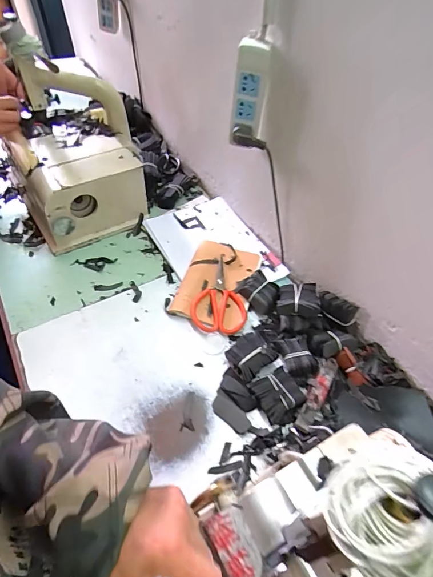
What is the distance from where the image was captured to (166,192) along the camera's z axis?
0.887 meters

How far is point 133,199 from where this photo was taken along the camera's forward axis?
797 mm

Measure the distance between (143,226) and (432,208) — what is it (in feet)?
1.893

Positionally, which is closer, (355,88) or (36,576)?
(36,576)

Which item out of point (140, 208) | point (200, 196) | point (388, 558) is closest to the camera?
point (388, 558)

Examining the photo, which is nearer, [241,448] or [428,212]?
[241,448]

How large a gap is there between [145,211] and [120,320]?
0.290 meters

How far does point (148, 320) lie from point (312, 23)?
1.818ft

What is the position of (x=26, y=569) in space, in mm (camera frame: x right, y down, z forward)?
(-148, 220, 279)

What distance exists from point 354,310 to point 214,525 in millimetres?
404

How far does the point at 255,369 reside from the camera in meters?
0.603

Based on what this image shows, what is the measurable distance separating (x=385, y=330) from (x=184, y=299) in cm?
36.0

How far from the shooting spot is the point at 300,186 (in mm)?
690

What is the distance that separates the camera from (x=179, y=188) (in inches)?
35.63

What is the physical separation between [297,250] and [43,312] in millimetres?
517

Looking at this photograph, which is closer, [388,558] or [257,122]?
[388,558]

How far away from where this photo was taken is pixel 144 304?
698 mm

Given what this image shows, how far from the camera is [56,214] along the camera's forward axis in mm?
712

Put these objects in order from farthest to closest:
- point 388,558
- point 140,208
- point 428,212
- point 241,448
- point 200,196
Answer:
point 200,196, point 140,208, point 428,212, point 241,448, point 388,558

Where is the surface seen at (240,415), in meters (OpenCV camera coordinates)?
(0.038, 0.201, 0.567)

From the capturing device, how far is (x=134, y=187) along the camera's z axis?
30.60 inches

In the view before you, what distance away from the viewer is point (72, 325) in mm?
657

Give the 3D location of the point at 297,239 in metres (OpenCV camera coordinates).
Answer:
(0.167, -0.100, 0.733)
